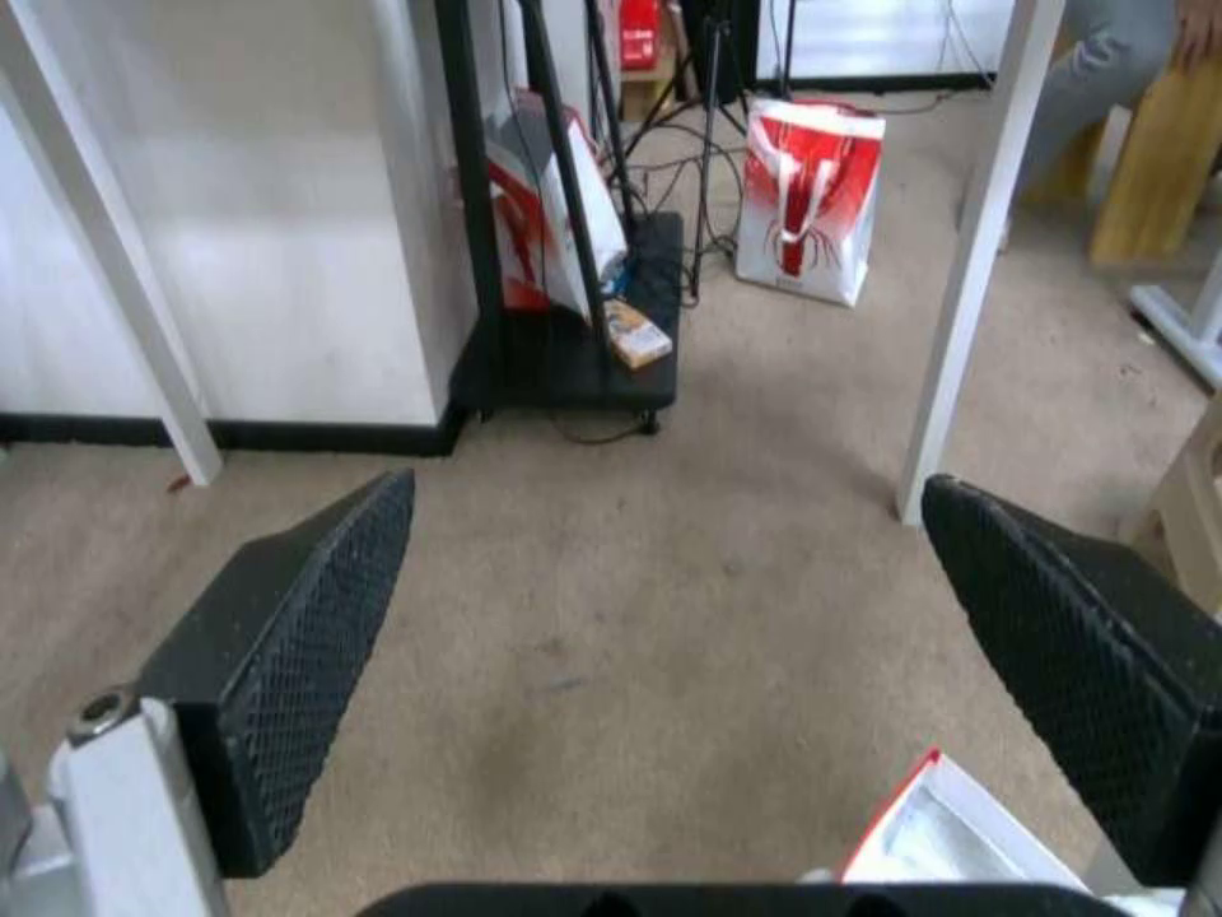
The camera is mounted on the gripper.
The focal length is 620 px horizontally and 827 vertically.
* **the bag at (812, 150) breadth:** 27.9 cm
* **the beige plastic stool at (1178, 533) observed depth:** 76.4 cm
